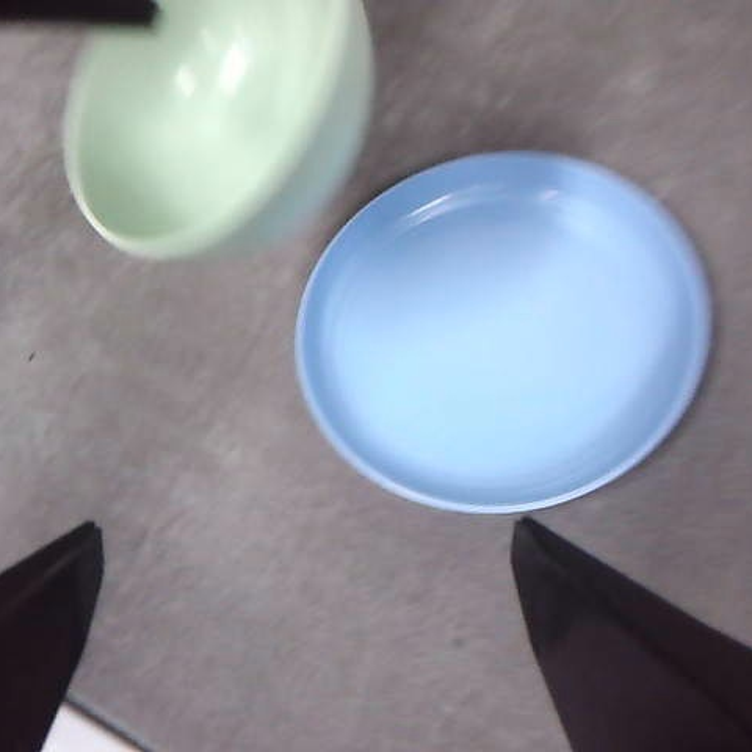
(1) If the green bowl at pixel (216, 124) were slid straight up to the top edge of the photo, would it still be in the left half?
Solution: Yes.
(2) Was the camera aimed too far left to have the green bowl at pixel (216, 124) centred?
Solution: No.
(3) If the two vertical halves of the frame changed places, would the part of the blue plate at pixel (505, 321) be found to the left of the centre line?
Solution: Yes.
